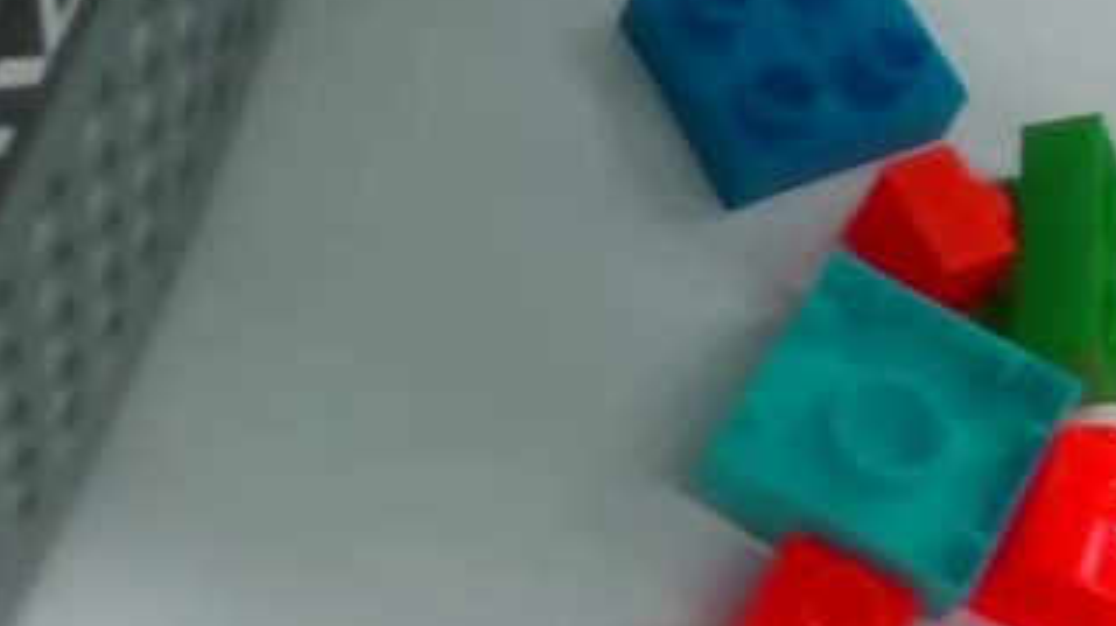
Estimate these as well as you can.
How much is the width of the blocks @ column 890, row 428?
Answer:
approx. 31 mm
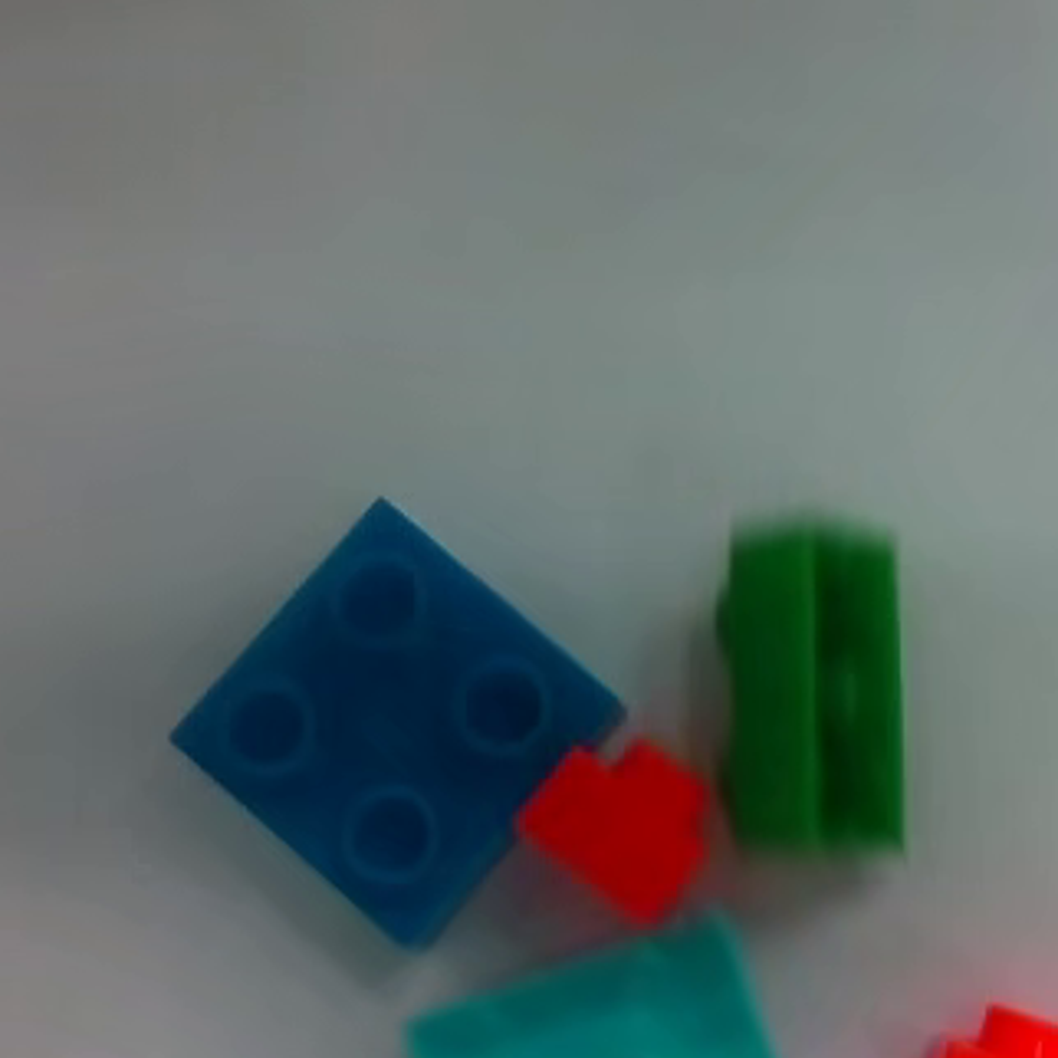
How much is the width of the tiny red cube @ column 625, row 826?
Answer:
approx. 16 mm
